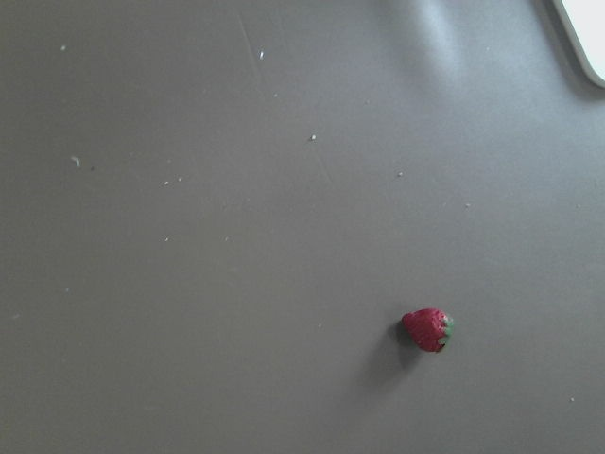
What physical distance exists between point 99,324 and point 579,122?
48.1 cm

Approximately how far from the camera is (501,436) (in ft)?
1.126

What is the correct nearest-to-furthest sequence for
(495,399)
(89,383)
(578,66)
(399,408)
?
(89,383), (399,408), (495,399), (578,66)

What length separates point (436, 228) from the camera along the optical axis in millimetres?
371

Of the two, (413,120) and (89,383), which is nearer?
(89,383)

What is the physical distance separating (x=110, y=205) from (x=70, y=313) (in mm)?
74

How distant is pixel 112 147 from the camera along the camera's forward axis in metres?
0.309

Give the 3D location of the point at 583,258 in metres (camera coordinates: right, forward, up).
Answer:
(0.263, 0.411, -0.027)

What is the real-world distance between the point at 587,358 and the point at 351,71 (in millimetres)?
327

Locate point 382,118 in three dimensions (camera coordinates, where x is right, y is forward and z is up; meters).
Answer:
(0.069, 0.382, 0.096)

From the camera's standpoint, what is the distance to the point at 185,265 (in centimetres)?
30.5

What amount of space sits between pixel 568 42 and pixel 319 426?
0.472 metres

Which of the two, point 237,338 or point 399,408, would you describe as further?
point 399,408

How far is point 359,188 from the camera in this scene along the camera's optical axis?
35.9 cm

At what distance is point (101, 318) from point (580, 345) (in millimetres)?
391

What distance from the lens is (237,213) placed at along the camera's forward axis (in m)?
0.325

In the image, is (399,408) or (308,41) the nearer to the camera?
(399,408)

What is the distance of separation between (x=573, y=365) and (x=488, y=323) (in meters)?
0.091

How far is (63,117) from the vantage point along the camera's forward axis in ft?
0.999

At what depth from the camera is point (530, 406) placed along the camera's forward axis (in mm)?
357

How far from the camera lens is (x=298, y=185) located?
0.344 meters

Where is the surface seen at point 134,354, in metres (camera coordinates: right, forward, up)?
(-0.108, 0.282, -0.080)

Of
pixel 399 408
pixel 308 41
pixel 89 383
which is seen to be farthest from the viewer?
pixel 308 41
